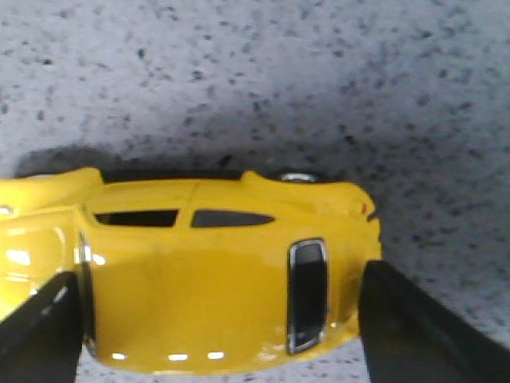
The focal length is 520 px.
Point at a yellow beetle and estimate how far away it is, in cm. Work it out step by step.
Position in the image: (208, 276)
Edges: (176, 372), (179, 177)
Size in pixels = √((179 - 176)² + (372 - 177)²) = 195 px
True size ≈ 4.3 cm
Distance from the camera = focal length · true size / size in pixels = 520 · 4.3 / 195 = 11.5 cm
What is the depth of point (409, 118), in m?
0.138
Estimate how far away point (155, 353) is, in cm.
10.8
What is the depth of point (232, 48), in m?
0.139
